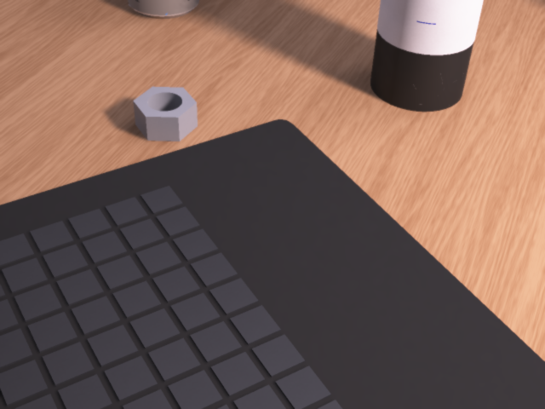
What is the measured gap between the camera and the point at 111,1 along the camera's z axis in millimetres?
592

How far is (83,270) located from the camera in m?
0.357

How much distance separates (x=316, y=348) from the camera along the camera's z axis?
1.072ft

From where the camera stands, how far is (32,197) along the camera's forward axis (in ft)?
1.298

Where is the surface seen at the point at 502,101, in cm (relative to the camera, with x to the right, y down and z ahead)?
(14.7, -6.6, 50.1)

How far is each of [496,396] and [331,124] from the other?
0.212 metres

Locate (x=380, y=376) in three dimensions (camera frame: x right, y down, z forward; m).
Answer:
(0.044, 0.069, 0.317)

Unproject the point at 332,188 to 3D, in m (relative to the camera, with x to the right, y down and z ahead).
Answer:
(0.031, -0.008, 0.409)

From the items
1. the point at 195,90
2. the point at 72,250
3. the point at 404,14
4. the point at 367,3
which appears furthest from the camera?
the point at 367,3

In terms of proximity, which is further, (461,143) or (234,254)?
(461,143)

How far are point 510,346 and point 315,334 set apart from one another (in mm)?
82

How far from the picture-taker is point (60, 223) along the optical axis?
1.246 feet

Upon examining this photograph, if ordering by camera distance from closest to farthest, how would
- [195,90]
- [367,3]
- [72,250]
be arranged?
[72,250] → [195,90] → [367,3]

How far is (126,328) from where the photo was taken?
33.2cm

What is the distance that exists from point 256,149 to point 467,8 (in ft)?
0.481

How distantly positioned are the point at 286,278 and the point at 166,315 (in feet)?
0.189

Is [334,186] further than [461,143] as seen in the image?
No

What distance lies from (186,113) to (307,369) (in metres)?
0.191

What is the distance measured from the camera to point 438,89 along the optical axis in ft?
1.575

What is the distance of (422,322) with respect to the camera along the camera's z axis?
0.340 meters

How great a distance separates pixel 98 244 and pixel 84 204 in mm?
32

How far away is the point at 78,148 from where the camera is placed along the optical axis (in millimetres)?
448

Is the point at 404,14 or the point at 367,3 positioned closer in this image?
the point at 404,14
